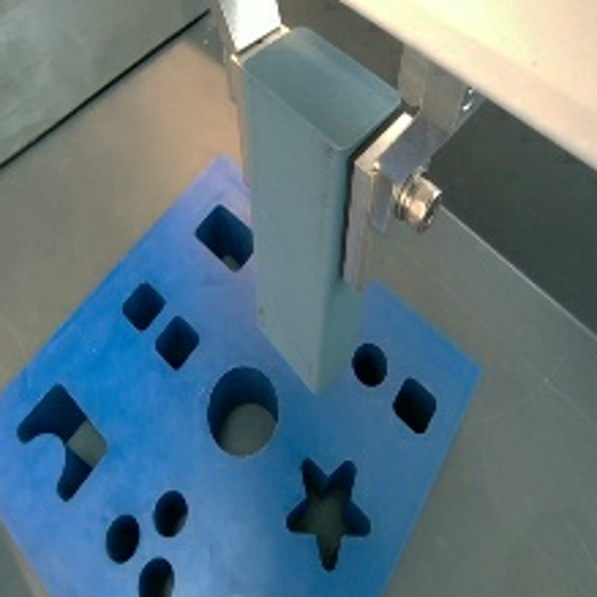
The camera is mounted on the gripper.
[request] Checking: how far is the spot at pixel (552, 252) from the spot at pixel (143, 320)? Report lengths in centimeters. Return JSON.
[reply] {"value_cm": 31.9}
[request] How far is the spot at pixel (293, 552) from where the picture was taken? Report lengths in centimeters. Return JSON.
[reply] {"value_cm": 22.8}
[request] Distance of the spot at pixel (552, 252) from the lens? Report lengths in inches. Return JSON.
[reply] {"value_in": 13.4}
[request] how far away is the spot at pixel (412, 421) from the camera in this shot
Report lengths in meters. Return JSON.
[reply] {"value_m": 0.292}
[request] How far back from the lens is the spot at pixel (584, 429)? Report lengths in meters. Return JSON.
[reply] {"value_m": 0.310}
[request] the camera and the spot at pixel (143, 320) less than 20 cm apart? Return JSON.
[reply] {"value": false}
